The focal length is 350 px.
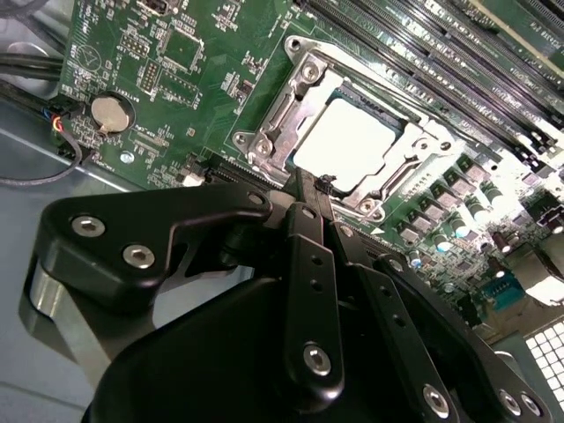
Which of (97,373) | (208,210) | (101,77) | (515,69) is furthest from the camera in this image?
(101,77)

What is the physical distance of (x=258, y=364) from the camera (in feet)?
0.218

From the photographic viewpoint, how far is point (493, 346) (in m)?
0.231

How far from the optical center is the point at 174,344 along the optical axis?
0.063m

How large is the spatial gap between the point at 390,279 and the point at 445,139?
0.103 m

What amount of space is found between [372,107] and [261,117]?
57 mm

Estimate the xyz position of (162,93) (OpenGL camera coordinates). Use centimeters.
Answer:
(-6.1, 6.0, -18.0)

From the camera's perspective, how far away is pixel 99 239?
7.1 centimetres

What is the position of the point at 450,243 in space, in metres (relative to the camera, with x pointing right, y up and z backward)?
(0.109, -0.022, -0.222)

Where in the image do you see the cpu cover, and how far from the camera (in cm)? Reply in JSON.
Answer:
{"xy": [269, 123], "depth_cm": 17.9}

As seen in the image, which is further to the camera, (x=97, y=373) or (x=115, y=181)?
(x=115, y=181)

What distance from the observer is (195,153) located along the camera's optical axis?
199 mm

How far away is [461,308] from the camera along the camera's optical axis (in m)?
0.249

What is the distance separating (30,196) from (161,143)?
2.78 inches

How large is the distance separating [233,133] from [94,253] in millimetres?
133

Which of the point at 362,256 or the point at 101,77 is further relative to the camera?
the point at 101,77

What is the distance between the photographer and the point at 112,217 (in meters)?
0.078

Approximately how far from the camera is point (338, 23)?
15.2cm
